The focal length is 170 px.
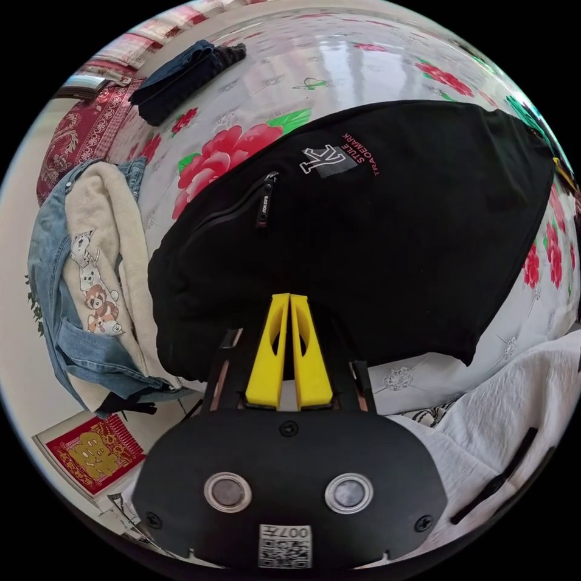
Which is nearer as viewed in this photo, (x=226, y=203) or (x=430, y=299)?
(x=430, y=299)

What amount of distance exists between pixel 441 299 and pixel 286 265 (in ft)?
0.586

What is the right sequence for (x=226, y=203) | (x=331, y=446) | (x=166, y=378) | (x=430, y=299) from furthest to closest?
(x=166, y=378) > (x=226, y=203) > (x=430, y=299) > (x=331, y=446)

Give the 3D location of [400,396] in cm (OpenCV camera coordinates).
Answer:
(14.9, 14.3, 17.5)

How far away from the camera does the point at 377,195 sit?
15.3cm

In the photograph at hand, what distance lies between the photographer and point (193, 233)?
7.63 inches

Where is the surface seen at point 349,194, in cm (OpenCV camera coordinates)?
(6.1, -9.9, 15.6)

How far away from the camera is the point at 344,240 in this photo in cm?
16.6

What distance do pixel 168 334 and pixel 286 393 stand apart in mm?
193

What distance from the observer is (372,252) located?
16.2 cm

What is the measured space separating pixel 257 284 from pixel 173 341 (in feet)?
0.510

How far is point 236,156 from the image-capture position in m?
0.216

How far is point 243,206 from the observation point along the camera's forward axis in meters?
0.177

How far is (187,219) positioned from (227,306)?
13.7cm

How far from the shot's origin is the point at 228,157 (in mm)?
221

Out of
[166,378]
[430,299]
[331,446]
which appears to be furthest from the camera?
[166,378]

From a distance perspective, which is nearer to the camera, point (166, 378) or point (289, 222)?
point (289, 222)

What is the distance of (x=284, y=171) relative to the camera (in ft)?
0.524

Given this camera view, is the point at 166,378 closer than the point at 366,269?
No

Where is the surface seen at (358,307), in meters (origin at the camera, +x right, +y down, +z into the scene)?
(0.072, 0.018, 0.172)

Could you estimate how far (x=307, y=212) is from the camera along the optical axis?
0.539 feet

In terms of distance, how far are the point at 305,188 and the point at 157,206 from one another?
34.0 centimetres

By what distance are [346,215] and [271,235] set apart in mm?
81
